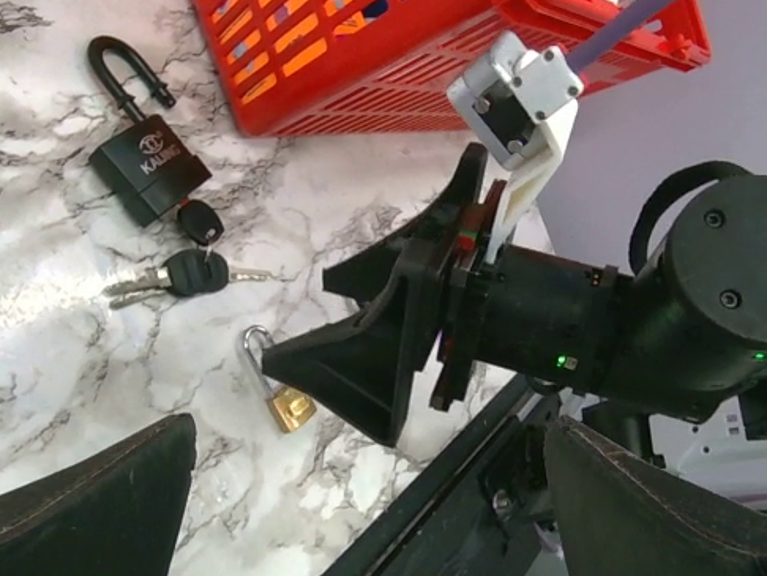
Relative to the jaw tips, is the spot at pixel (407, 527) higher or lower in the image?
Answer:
The spot at pixel (407, 527) is lower in the image.
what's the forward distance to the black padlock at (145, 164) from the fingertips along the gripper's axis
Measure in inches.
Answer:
The axial distance from the jaws to the black padlock at (145, 164) is 9 inches.
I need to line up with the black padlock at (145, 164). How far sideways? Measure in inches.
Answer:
The left-right offset of the black padlock at (145, 164) with respect to the end effector is 5 inches to the left.
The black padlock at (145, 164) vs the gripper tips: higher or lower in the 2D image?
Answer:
The black padlock at (145, 164) is higher in the 2D image.
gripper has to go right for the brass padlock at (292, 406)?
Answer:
no
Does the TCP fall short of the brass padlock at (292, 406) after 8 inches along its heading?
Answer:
no
